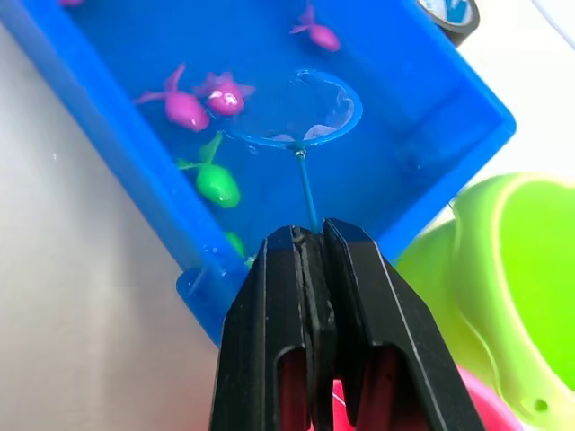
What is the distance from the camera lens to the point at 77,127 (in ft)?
0.616

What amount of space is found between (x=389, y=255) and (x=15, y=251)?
165mm

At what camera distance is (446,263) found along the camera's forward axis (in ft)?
0.551

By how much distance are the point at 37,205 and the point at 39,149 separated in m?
0.030

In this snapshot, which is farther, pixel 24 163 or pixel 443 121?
pixel 443 121

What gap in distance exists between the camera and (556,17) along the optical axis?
0.499 m

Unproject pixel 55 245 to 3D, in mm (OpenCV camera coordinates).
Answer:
(-110, 16, 166)

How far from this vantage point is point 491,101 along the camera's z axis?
0.224m

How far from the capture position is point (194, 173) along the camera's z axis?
0.614ft

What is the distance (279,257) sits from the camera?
0.071 meters

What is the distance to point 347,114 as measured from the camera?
0.221 meters

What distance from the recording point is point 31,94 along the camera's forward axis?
18.6 cm

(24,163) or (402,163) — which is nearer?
(24,163)

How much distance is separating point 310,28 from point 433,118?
0.361ft

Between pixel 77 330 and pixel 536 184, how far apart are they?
0.797 ft

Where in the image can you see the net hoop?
(292, 108)

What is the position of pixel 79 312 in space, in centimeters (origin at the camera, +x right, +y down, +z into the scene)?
(-9.5, 4.6, 16.0)

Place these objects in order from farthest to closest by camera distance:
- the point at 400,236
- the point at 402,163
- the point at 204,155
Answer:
the point at 402,163, the point at 204,155, the point at 400,236
